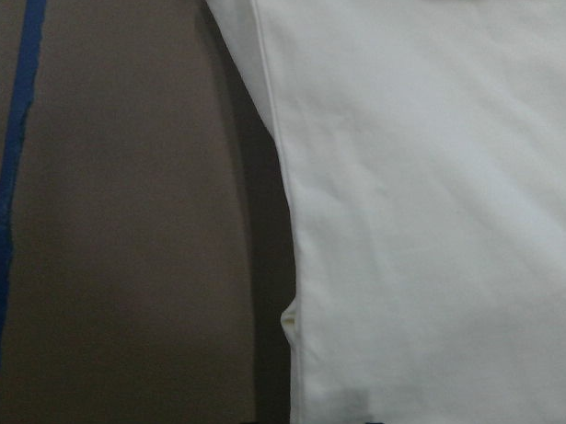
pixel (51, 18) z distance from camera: 20.9 cm.
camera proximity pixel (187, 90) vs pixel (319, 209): Pixel (319, 209).
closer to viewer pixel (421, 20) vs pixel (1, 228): Pixel (1, 228).
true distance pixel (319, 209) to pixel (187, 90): 8.9 cm.
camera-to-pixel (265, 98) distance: 18.6 cm.
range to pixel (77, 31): 20.8 cm.
